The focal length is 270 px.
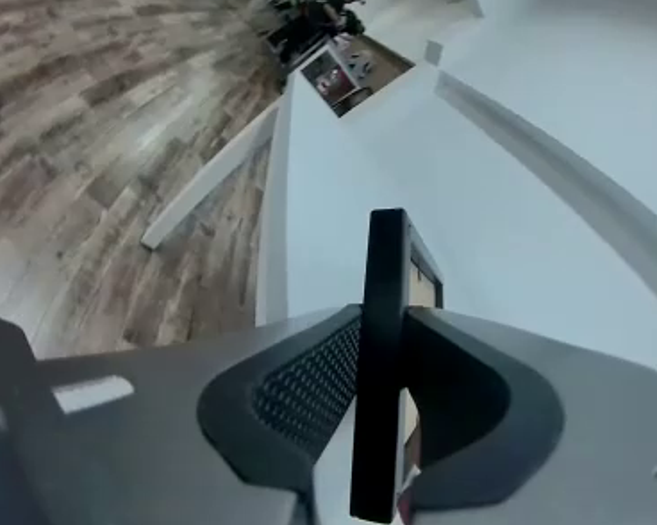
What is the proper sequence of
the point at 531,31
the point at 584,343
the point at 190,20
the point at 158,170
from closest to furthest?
1. the point at 584,343
2. the point at 158,170
3. the point at 531,31
4. the point at 190,20

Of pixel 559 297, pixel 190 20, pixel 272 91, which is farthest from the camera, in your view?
pixel 272 91

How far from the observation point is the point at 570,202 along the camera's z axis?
84.2 cm

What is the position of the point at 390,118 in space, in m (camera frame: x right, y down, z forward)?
(0.505, -1.232, 2.064)

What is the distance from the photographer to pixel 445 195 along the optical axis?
1361 millimetres

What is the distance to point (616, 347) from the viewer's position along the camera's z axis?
59.8cm

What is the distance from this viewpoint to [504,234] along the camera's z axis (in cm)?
103.4

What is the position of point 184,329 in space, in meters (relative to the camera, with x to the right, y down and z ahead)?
(-0.443, 0.220, 0.853)

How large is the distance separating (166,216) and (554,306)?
4.343 feet

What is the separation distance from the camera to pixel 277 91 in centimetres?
240.4

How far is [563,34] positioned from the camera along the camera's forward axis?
2.981 ft

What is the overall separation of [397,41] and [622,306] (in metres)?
3.85

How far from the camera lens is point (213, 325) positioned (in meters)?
0.94

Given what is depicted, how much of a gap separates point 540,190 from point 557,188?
0.275ft

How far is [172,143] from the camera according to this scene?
110.6 cm

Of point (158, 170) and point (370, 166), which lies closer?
point (370, 166)

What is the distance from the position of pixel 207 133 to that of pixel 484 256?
5.017 ft

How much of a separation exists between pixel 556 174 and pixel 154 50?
2247mm

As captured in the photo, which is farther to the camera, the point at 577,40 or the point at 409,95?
the point at 409,95

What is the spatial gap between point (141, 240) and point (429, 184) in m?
1.43

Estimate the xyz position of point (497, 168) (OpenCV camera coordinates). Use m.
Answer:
(0.880, -0.457, 1.171)

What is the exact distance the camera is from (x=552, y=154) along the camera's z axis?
36.84 inches

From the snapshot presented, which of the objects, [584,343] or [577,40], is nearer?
[584,343]
